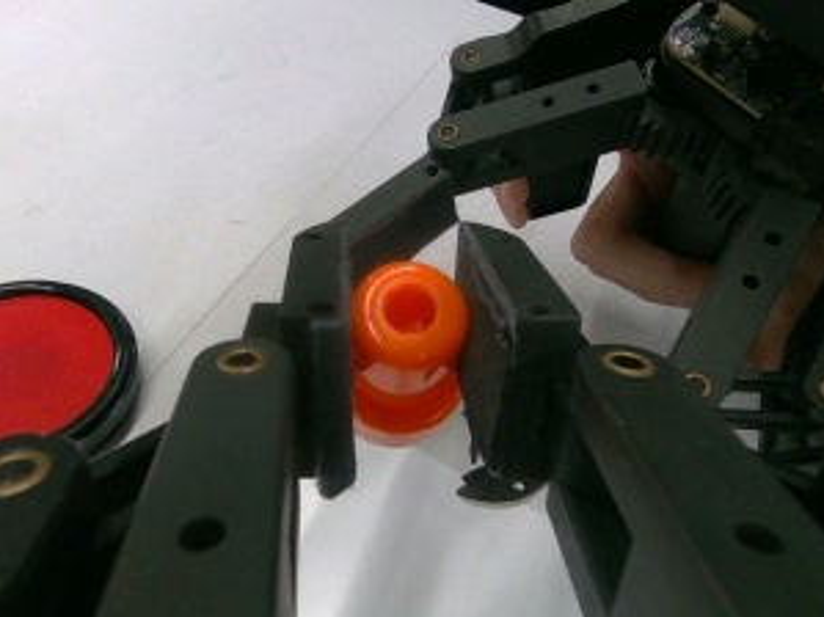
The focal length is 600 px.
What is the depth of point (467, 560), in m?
0.173
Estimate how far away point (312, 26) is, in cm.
36.5
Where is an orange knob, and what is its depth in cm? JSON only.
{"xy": [412, 320], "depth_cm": 10.3}
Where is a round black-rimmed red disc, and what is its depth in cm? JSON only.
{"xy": [15, 364], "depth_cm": 17.7}
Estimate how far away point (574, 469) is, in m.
0.077
